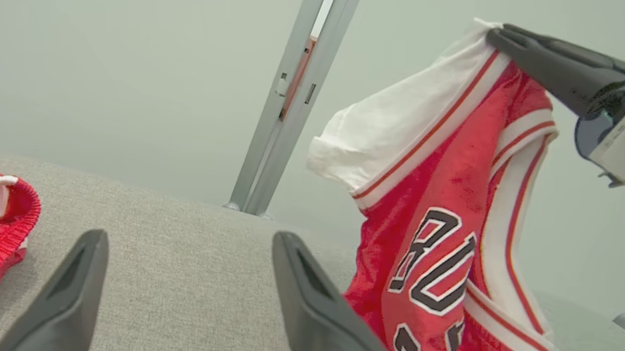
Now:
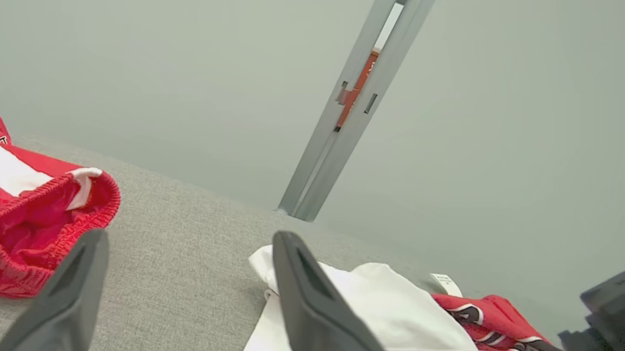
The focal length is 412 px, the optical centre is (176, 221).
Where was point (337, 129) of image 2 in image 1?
[280, 121]
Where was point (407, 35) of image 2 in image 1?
[340, 24]
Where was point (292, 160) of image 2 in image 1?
[238, 155]
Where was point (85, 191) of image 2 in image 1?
[2, 200]
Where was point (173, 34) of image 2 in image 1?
[108, 33]
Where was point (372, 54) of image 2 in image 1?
[308, 44]
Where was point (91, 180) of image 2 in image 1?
[9, 188]
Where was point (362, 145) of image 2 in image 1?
[304, 136]
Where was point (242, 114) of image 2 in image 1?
[184, 111]
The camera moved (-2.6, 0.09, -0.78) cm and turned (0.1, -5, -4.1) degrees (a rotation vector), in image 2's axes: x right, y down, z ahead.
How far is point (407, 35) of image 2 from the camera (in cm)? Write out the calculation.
Same point in image 1: (340, 24)
Lens distortion: small
With the camera's turn undone = (340, 24) rotated by (-0.1, 5, 4.1) degrees = (398, 31)
Parallax in x = 398 - 407 = -9 px, too small to triangulate
Depth ≈ 65.3 cm
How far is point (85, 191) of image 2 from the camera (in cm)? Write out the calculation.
Same point in image 1: (2, 200)
Lens distortion: small
With the camera's turn undone = (2, 200) rotated by (-0.1, 5, 4.1) degrees = (45, 191)
Parallax in x = 45 - 85 = -40 px
Pixels from centre = 45 - 176 = -131 px
Depth = (focal length * move right - pixels from centre * move ahead) / parallax = (412 * (-2.6) - (-131) * (-0.78)) / (-40) = (-1071.2 - 102.18) / (-40) = -1173.38 / (-40) = 29.3 cm
